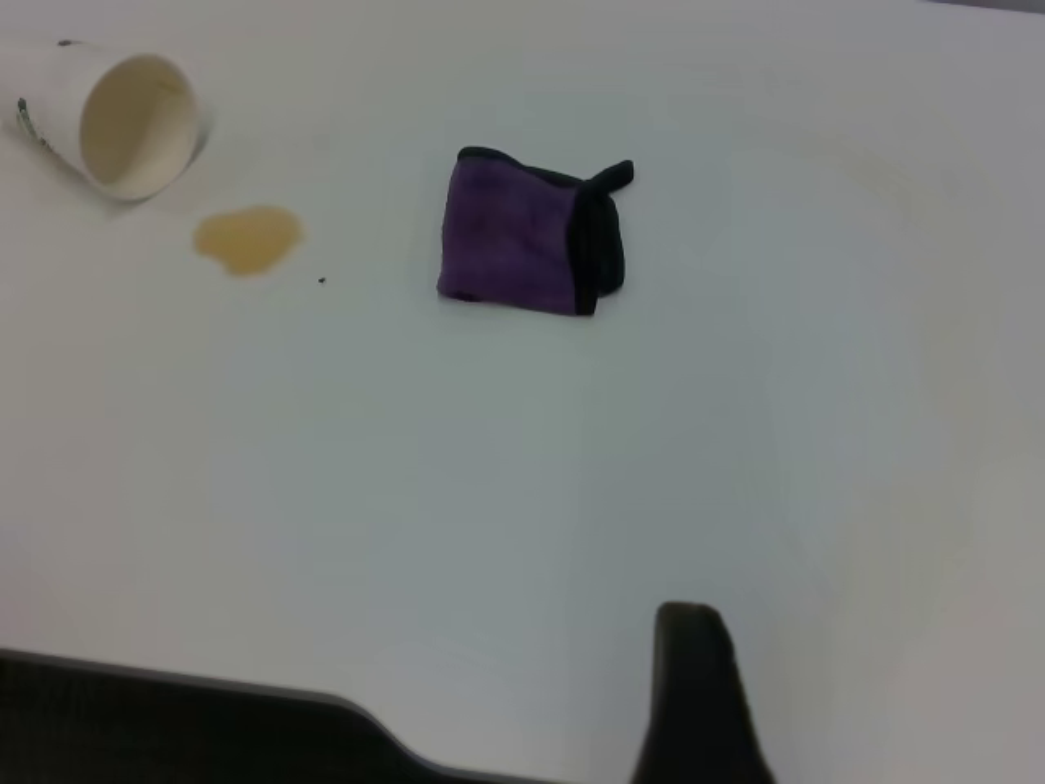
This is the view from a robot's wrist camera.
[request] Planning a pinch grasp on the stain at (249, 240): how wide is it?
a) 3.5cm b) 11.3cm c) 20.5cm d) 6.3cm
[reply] d) 6.3cm
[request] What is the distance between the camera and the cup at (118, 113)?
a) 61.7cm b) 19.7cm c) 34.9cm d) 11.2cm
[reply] a) 61.7cm
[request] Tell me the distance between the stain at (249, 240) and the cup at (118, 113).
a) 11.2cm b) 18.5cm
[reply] a) 11.2cm
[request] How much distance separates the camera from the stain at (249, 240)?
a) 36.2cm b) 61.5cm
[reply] b) 61.5cm
